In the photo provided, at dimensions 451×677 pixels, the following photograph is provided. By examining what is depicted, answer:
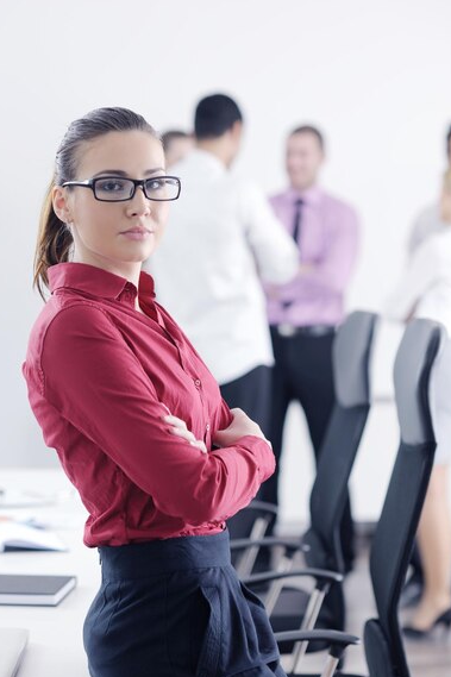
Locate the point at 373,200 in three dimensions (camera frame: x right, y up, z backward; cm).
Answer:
(71, 66, -507)

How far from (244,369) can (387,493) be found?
62.0 inches

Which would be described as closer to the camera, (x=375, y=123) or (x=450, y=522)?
(x=450, y=522)

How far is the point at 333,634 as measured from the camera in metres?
1.87

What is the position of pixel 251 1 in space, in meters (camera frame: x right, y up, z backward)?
(0.12, 1.56, -4.90)

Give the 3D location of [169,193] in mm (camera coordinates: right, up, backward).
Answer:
(-81, 210, -1528)

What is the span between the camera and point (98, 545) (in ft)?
4.77

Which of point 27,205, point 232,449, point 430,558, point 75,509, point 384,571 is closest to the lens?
point 232,449

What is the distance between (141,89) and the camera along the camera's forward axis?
4825 millimetres

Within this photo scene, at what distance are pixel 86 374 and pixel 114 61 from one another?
3.66 metres

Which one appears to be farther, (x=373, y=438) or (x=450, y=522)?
(x=373, y=438)

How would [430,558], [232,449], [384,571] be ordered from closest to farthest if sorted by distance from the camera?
[232,449]
[384,571]
[430,558]

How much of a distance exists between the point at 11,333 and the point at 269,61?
1.73m

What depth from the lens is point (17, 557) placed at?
207 centimetres

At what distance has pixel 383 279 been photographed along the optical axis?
16.7 feet

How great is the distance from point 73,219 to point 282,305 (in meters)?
2.98

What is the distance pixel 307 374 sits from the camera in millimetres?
4327

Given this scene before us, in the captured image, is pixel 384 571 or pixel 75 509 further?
pixel 75 509

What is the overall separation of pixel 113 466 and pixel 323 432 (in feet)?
9.64

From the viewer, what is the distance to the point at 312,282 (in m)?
4.57

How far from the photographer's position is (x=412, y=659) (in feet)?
11.4

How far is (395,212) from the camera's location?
510 cm

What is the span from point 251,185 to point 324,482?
1269 millimetres
